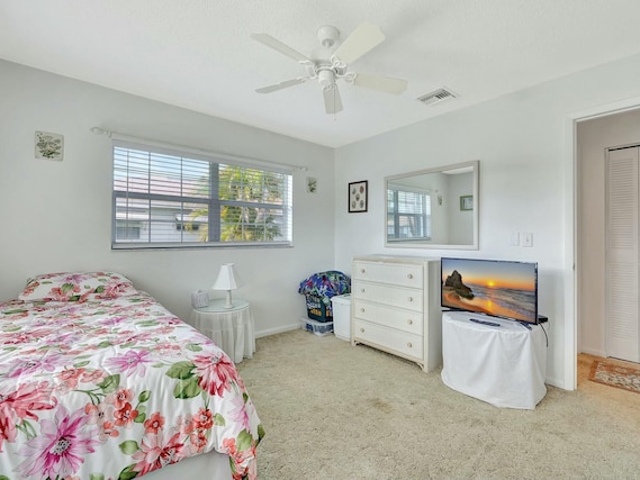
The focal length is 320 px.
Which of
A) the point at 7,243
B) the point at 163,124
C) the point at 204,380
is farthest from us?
the point at 163,124

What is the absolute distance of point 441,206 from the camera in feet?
10.3

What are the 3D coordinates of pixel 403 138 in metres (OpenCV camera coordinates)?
(0.94, -1.14, 3.53)

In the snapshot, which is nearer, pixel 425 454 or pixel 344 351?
pixel 425 454

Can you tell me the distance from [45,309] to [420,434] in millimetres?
2479

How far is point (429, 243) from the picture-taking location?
3.24 meters

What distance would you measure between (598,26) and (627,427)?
2.39m

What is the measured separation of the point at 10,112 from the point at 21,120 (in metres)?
0.07

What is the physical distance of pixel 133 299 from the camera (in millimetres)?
2391

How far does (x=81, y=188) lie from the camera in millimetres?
2670

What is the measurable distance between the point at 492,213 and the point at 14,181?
3826mm

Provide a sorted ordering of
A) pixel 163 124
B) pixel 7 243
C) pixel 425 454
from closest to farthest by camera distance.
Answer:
pixel 425 454 < pixel 7 243 < pixel 163 124

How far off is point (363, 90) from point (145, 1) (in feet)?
5.29

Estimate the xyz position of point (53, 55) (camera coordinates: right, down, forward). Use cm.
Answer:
(-188, -130, 230)

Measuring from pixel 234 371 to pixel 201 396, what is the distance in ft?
0.55

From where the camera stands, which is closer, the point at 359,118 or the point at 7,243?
the point at 7,243

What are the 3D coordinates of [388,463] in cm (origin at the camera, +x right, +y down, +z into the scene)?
(36, 116, 162)

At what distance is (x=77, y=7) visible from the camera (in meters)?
1.79

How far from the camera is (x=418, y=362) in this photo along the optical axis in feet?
9.12

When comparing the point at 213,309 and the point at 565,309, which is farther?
the point at 213,309

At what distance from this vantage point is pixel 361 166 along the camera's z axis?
4.03m

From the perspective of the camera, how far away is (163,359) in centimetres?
127

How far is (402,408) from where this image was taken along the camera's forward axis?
2135 millimetres
